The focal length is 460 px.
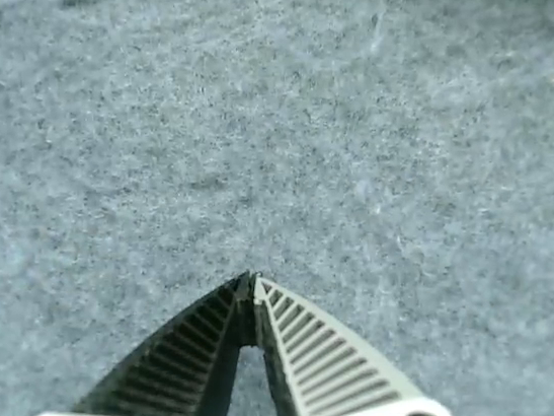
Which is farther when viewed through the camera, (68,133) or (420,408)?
(68,133)

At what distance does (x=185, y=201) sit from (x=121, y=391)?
2.55 inches

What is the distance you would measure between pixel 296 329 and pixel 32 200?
93 millimetres

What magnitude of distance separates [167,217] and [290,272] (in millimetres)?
41

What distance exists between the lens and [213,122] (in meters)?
0.14

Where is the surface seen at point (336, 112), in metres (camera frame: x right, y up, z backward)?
(0.018, 0.029, -0.140)

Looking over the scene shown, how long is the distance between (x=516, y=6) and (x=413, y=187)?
6.4 centimetres

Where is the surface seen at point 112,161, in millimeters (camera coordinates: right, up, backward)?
(-51, 14, -142)

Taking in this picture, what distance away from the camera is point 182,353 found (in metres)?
0.10

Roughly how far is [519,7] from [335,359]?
12.0cm

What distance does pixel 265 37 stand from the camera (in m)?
0.14

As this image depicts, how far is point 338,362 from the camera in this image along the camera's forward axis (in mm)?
92

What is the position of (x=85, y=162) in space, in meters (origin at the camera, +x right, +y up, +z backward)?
(-0.059, 0.014, -0.142)

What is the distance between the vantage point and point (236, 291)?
12.2 cm

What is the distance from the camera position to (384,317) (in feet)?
0.44

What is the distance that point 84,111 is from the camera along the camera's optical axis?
144mm

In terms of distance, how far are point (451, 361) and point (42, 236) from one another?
0.13 meters

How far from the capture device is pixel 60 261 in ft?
0.46

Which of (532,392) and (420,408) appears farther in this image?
(532,392)

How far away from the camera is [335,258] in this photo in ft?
0.44
